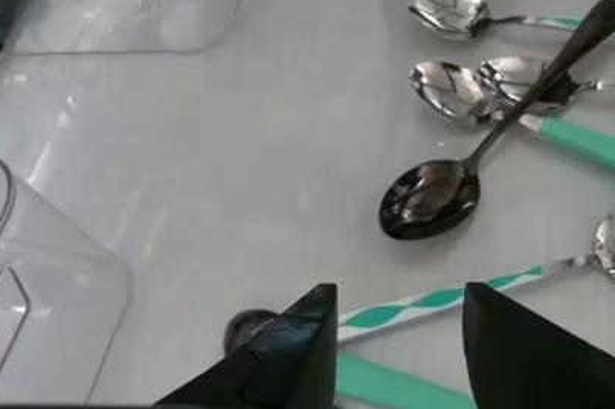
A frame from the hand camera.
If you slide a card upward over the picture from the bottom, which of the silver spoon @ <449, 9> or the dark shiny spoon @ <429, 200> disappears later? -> the silver spoon
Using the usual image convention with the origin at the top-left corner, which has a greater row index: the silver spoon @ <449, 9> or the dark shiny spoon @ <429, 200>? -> the dark shiny spoon
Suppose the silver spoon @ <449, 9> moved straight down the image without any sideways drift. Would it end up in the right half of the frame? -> yes
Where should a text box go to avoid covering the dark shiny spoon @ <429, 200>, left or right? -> left
